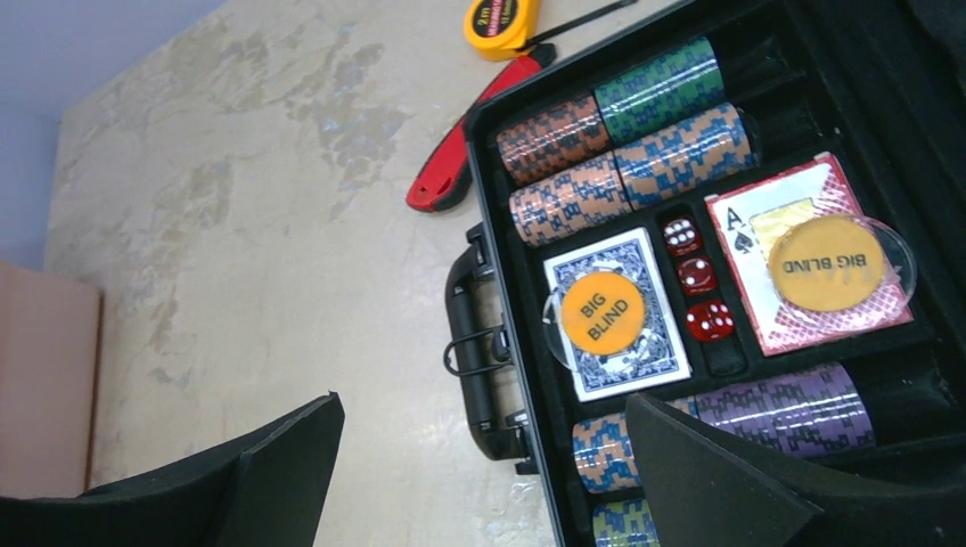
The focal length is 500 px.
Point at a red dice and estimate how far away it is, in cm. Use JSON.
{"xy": [709, 316], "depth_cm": 26.4}
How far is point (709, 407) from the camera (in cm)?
24.5
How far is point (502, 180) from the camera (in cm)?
32.6
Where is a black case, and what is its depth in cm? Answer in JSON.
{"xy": [870, 84], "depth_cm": 23.0}
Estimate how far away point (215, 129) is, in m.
0.557
